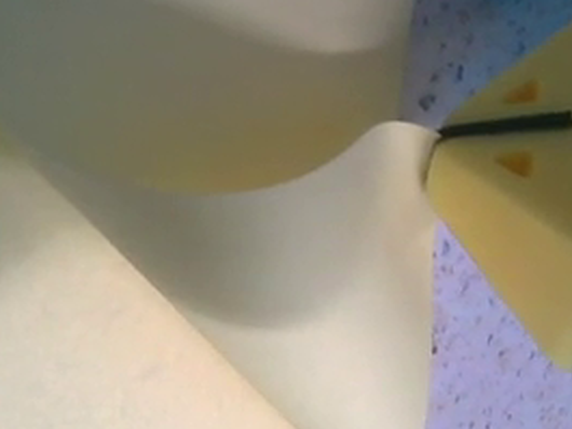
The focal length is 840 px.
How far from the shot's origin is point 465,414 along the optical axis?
0.212 meters

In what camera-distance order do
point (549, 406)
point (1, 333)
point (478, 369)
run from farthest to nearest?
point (549, 406) > point (478, 369) > point (1, 333)

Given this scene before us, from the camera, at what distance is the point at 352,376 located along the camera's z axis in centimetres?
15.8

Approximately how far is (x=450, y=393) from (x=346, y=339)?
0.204 feet

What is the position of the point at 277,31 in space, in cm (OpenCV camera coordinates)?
(-0.1, -2.8, 12.9)

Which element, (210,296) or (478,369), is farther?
(478,369)

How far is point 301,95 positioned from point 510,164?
0.115 ft

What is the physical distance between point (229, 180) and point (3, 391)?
0.045 meters

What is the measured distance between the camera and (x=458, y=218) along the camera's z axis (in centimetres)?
13.6

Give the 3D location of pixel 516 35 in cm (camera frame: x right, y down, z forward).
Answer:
(4.8, -3.7, 17.2)

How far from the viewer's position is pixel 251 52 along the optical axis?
127 millimetres

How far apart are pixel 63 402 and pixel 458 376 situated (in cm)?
10.6

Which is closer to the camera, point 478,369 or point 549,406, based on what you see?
point 478,369

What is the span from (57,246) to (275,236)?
35mm

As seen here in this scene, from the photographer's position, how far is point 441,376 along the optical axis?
198 millimetres

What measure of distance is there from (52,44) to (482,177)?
6.4 cm

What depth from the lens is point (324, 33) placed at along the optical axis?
135mm

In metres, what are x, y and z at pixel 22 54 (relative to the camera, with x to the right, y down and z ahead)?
(-0.033, -0.020, 0.105)

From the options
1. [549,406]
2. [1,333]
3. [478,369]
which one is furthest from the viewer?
[549,406]

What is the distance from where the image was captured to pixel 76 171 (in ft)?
0.373

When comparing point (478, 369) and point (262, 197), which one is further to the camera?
point (478, 369)

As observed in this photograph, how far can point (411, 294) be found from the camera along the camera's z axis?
16.5 cm

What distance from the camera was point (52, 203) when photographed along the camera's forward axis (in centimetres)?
11.6
